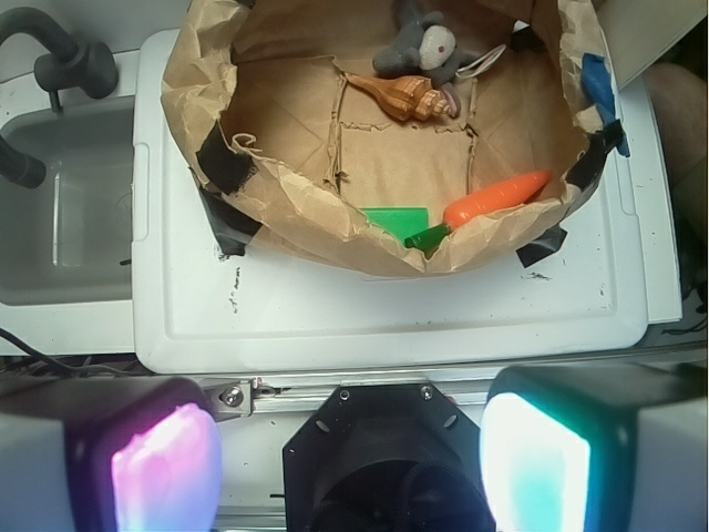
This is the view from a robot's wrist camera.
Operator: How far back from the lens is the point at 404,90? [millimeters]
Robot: 264 millimeters.
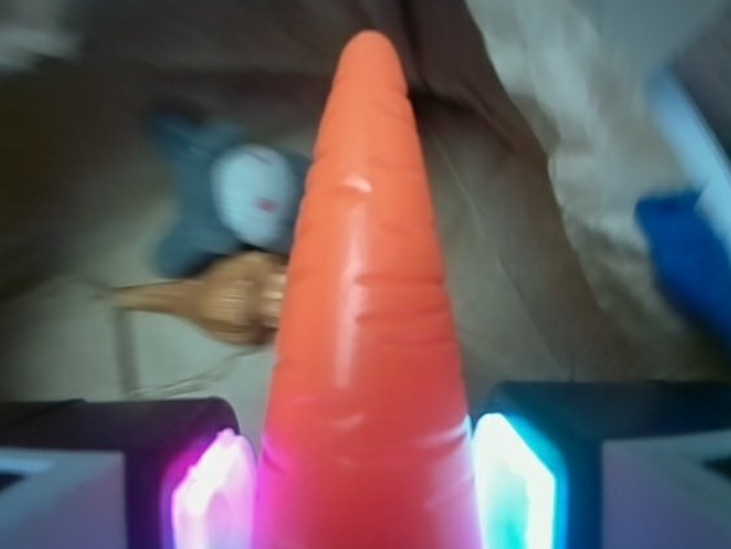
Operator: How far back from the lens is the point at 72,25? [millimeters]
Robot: 102 millimeters.
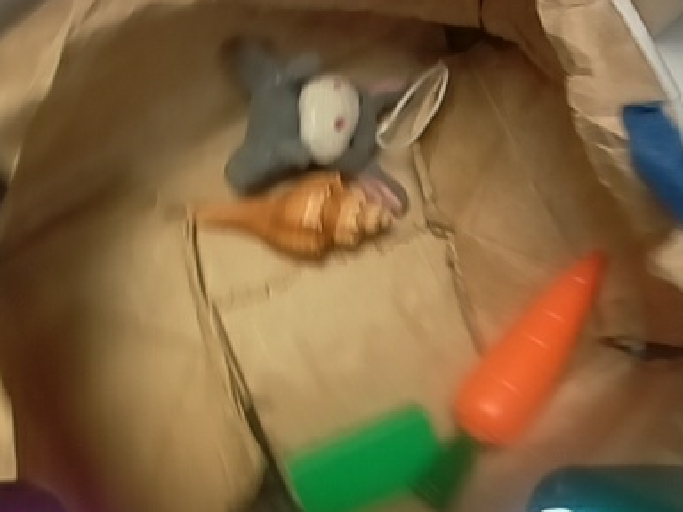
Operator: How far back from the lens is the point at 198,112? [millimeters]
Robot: 262 millimeters.
